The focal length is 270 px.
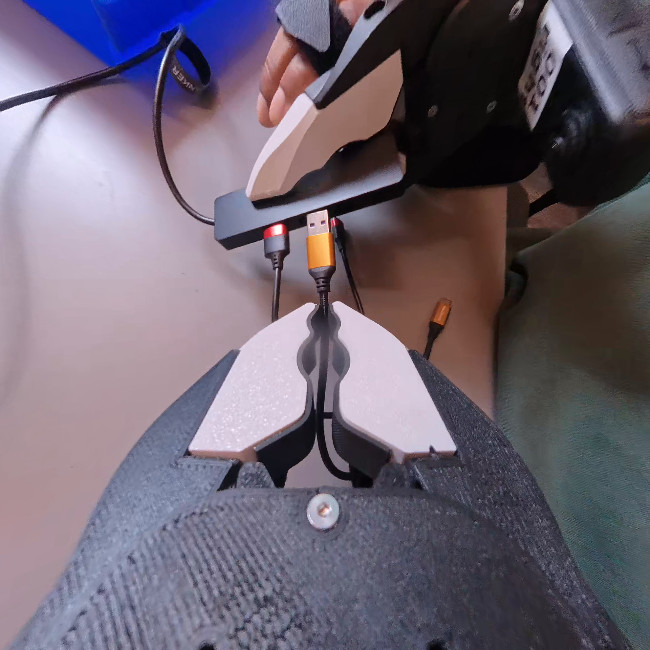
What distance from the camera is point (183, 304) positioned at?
18.0 cm

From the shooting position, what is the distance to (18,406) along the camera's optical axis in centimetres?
14.7

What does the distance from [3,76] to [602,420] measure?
0.44 meters

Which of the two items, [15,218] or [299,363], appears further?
[15,218]

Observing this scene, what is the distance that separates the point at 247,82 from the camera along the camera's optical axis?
223mm

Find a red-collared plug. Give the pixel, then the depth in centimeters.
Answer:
(276, 239), 14.6 centimeters

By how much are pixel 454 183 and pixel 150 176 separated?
255 millimetres

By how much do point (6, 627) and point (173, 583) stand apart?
0.19 meters

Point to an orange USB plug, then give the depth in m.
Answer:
(319, 247), 0.140 m

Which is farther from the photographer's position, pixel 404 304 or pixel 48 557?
pixel 404 304

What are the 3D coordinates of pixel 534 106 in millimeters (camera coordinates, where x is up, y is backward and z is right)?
(106, -133, 102)

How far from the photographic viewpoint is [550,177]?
12.5cm

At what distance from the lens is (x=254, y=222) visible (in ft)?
0.49

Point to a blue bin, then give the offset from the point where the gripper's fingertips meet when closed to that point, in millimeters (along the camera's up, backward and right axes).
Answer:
[105,28], offset (161, -12, -126)

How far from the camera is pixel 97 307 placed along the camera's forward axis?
16.6 centimetres

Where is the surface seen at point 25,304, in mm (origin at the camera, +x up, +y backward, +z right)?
(12, -157, -172)

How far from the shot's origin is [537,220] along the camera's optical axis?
29.93 inches

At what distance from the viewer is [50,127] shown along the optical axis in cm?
17.7

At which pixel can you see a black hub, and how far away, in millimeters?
(246, 214), 154 millimeters

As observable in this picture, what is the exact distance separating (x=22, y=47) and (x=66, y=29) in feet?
0.10

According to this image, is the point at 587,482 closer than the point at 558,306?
Yes
